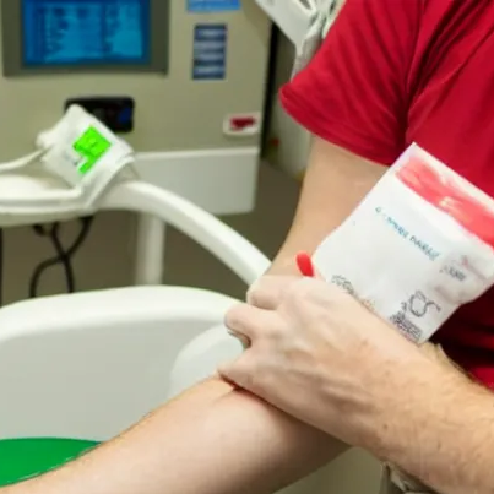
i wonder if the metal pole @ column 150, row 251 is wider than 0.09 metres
no
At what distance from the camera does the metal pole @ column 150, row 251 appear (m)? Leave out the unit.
2.76
